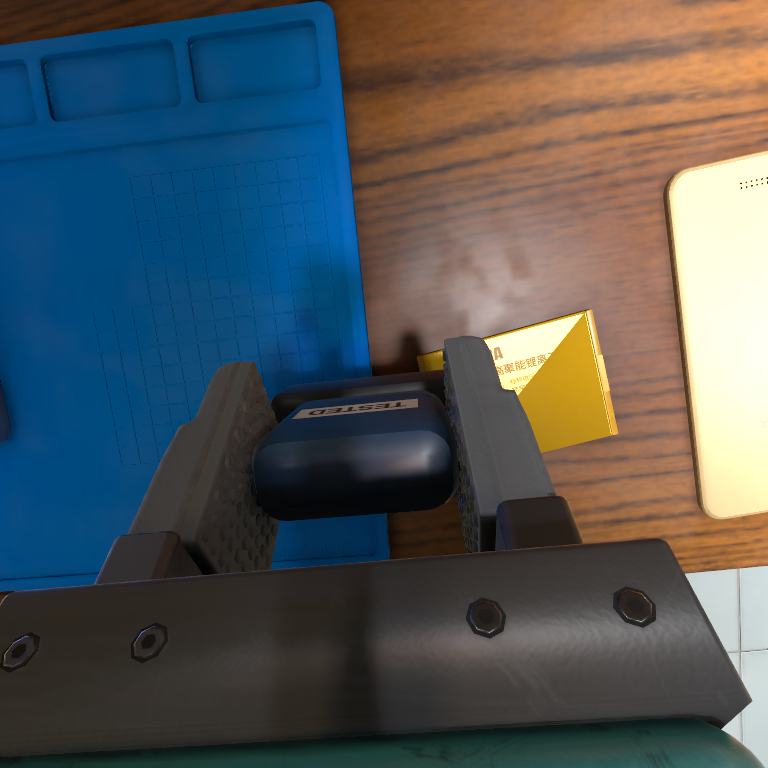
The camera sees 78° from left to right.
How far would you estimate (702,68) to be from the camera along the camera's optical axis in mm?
185

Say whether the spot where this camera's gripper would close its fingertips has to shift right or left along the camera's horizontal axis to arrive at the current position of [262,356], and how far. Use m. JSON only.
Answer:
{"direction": "left", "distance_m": 0.047}

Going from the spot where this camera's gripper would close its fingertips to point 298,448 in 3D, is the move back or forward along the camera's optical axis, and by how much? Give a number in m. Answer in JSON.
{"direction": "back", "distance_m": 0.027}

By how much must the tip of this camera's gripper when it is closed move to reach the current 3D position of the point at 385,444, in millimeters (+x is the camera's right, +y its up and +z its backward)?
(7, -8, 29)

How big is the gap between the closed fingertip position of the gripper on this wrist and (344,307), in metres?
0.083

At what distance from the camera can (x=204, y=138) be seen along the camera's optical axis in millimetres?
195

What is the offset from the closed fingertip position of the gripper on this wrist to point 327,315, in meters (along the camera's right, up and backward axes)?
(-0.018, 0.035, -0.073)

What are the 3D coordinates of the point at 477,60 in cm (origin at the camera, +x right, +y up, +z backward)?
(3.7, 12.9, -18.8)

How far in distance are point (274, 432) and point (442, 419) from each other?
39 millimetres

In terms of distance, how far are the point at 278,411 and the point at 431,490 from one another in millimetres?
62

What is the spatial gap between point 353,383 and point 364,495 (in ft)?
0.171

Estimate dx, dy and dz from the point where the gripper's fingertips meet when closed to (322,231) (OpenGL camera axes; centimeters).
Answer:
(-1.9, 7.0, -6.8)

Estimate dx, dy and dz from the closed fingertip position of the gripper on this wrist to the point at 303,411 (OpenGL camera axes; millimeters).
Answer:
(-15, -2, 4)

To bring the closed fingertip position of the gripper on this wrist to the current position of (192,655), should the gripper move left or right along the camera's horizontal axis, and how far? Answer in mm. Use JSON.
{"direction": "left", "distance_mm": 17}

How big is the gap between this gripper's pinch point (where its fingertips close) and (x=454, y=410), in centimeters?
3.4

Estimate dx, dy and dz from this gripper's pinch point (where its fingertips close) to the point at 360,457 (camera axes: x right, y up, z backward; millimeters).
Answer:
(2, -11, 29)

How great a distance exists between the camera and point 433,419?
4.18 inches

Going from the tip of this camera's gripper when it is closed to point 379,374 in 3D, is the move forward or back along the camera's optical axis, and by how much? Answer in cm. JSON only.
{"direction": "forward", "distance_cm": 7.9}

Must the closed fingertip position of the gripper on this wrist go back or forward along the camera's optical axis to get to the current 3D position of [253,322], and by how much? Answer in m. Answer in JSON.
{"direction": "forward", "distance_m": 0.075}

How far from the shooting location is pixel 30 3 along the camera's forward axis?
0.630ft
